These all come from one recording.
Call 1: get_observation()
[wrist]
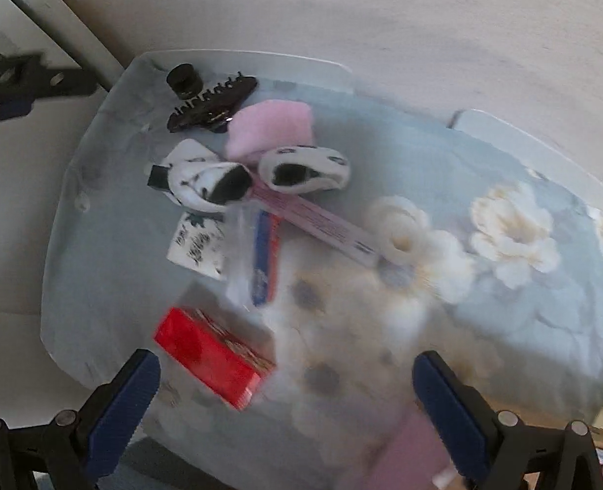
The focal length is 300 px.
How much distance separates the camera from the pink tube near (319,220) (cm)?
around 24cm
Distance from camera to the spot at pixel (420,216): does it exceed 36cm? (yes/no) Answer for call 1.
no
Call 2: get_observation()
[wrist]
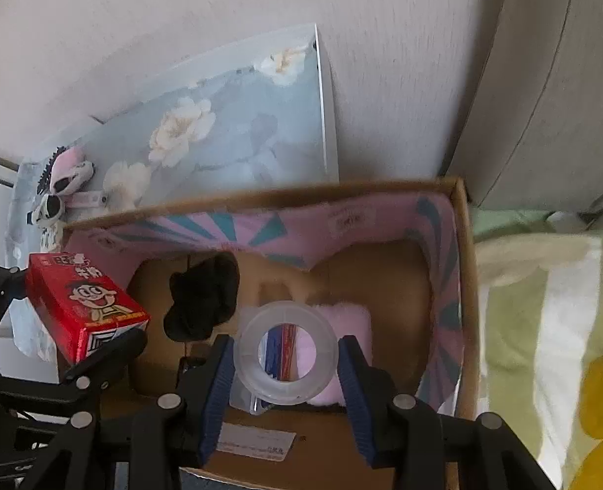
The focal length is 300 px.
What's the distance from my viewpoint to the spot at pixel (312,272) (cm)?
around 23cm
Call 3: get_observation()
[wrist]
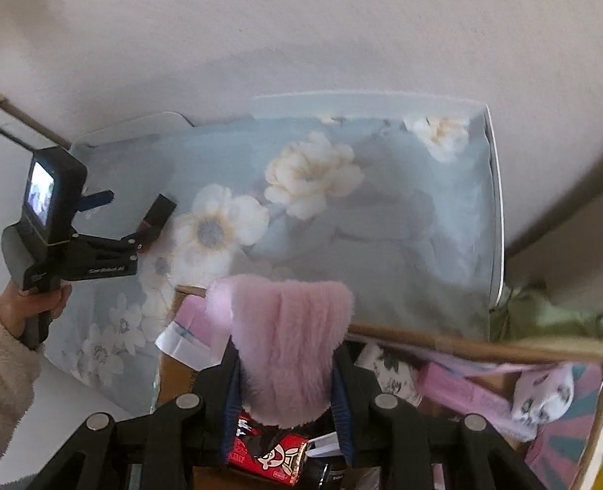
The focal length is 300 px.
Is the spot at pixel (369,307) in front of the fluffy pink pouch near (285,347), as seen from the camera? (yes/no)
no
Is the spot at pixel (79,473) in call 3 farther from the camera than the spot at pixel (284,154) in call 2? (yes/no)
no
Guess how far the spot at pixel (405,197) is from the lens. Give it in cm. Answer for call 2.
around 15cm
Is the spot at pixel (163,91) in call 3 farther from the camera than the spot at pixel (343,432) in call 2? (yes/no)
yes
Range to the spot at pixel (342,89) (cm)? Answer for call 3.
around 28cm
